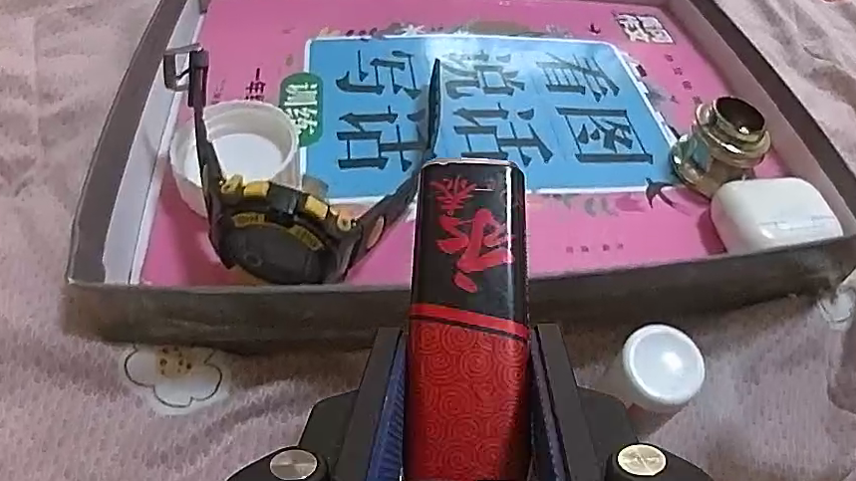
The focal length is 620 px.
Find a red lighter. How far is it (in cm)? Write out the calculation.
Position in the image: (469, 331)
Edge pixels: (406, 354), (529, 354)
Size in pixels = 529 - 406 = 123 px
True size ≈ 2.3 cm
Distance = focal length · true size / size in pixels = 620 · 2.3 / 123 = 11.6 cm
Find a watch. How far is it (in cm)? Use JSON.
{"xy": [275, 225], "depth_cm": 16.9}
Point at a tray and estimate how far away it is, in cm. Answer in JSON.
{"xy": [245, 301], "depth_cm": 16.4}
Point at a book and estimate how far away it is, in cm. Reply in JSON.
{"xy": [464, 101], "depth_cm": 27.9}
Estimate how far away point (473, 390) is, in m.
0.107
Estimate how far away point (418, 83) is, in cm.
28.6
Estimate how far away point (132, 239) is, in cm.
19.5
